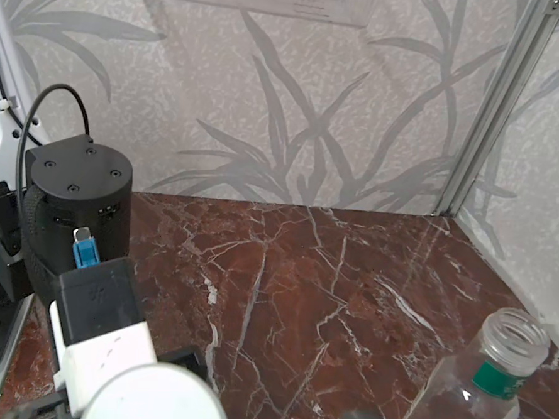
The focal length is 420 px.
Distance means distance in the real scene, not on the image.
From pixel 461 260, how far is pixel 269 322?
37.5 cm

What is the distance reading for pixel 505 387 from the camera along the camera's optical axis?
0.379m

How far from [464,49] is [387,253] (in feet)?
1.113

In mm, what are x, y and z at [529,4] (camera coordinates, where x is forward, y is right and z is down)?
(750, 375, -301)

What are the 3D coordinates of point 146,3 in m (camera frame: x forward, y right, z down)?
(0.629, -0.211, -0.306)

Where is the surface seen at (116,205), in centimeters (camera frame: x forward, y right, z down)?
(23.0, -9.5, -0.2)

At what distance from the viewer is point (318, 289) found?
65.0 cm

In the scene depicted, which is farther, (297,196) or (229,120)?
(297,196)

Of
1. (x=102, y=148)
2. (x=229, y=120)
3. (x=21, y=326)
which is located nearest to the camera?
(x=102, y=148)

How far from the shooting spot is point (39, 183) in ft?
0.705

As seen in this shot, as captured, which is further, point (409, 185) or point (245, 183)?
point (409, 185)

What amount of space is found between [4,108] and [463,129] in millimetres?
787

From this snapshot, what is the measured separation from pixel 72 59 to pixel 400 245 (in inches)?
24.74

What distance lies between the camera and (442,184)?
3.028 ft

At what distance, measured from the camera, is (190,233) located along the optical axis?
26.60 inches

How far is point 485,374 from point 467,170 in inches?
22.30

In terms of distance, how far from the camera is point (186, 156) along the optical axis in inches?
31.05

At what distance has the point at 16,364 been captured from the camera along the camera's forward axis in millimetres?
431

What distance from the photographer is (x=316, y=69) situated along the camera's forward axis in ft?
2.445

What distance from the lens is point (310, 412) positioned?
1.632 feet

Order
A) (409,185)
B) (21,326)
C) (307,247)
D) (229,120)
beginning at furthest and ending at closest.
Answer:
(409,185) → (229,120) → (307,247) → (21,326)

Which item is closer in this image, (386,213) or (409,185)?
(386,213)

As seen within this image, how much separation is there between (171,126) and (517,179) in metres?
0.588
